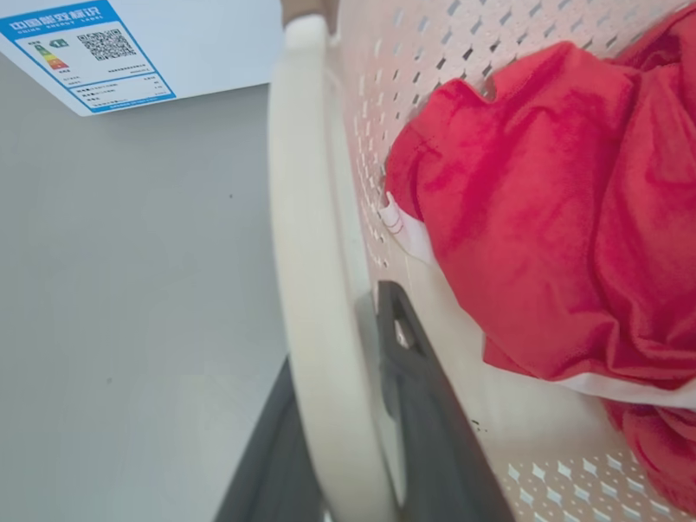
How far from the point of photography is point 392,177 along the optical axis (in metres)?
0.17

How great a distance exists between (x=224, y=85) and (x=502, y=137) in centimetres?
13.3

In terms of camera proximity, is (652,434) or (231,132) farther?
(231,132)

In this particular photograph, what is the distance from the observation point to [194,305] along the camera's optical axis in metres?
0.21

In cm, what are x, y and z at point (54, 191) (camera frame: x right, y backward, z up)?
(-14.1, -20.4, 3.4)

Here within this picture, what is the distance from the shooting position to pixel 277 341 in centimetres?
20.7

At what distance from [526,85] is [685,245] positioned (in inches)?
3.50

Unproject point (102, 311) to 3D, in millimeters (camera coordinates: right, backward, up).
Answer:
(-117, -206, -24)

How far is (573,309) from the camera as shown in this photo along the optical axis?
0.539 ft

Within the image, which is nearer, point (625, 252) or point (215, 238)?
point (625, 252)

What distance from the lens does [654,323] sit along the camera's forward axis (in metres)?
0.16

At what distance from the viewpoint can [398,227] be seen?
0.18 metres

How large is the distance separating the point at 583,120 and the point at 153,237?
20.1 centimetres

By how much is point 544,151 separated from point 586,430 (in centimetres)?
11.7

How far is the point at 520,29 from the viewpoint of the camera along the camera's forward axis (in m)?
0.15

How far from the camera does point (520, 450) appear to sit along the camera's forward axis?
0.575 feet

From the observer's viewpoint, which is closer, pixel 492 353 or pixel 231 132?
pixel 492 353

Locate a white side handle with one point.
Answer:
[301,217]
